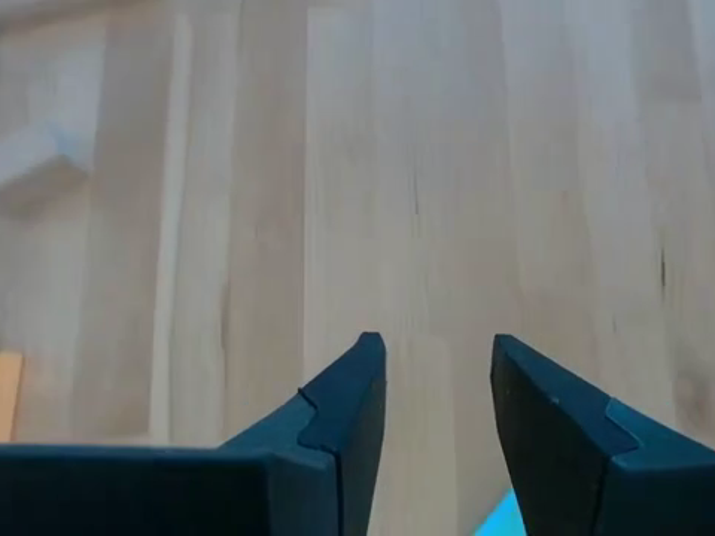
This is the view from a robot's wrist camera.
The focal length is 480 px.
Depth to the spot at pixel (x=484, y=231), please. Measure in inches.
12.5in.
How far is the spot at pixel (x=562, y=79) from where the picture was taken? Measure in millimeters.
The camera is 336mm from the spot at pixel (x=562, y=79).
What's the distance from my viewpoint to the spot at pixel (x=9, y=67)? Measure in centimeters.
Estimated at 35.6cm.
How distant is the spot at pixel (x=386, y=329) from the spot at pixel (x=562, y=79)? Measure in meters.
Around 0.219m.
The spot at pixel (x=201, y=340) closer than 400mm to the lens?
Yes
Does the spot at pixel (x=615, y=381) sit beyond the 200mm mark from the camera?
Yes
